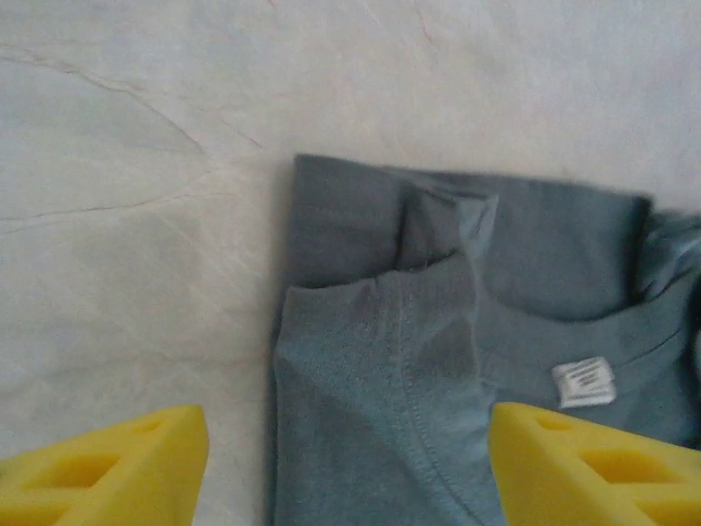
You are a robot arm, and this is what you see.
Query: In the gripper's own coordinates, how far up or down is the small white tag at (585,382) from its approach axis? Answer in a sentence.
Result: You'd move 4.9cm down.
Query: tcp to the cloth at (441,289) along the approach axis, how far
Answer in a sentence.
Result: That'd be 5.1cm.
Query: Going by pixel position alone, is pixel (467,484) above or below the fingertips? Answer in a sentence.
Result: Pixel (467,484) appears below the fingertips in the picture.
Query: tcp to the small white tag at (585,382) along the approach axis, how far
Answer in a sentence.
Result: That'd be 6.9cm.
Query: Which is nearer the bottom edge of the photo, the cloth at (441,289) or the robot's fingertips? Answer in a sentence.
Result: The robot's fingertips are nearer the bottom of the photo than the cloth at (441,289).
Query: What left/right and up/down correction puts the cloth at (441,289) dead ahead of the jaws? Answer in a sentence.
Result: The move is 3.0cm right and 0.5cm up.
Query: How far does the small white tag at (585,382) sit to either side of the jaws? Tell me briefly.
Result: 9.9cm right, roughly.
